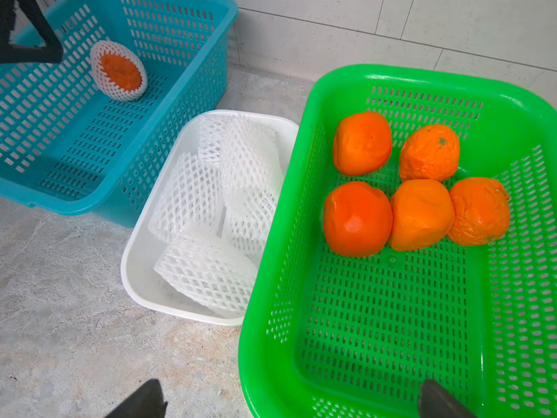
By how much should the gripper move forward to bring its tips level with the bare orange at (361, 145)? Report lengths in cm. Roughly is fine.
Estimated 26 cm.
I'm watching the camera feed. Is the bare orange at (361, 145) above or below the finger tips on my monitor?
In the photo, the bare orange at (361, 145) is above the finger tips.
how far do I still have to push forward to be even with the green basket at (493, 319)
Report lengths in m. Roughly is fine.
The green basket at (493, 319): 0.15 m.
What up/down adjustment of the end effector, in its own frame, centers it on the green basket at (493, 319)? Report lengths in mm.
Move the gripper 105 mm down.
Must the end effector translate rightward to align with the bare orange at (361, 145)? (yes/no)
yes
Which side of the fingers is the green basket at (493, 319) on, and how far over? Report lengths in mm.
Maybe 219 mm to the right.
